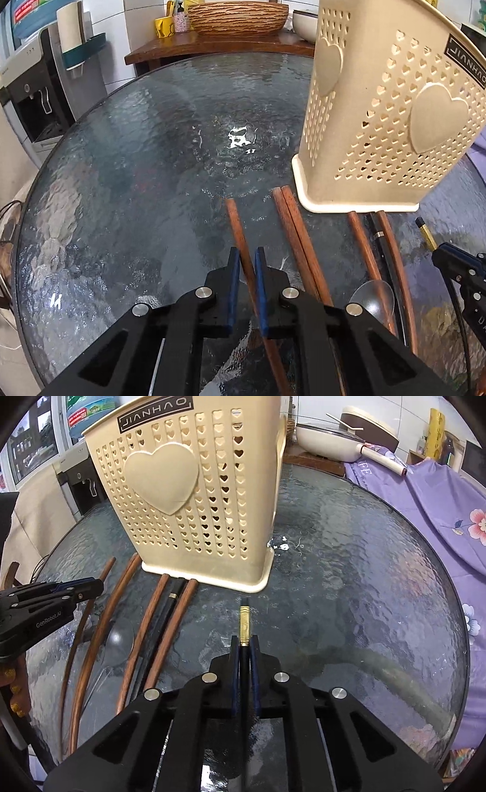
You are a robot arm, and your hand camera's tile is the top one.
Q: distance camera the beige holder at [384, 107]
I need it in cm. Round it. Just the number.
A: 7
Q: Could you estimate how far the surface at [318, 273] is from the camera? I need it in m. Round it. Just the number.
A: 0.11
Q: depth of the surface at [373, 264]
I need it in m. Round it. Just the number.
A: 0.12
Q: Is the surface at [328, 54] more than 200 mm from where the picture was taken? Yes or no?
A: No.
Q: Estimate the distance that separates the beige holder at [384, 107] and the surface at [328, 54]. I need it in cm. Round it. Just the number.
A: 4
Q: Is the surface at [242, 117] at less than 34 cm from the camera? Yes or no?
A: Yes.
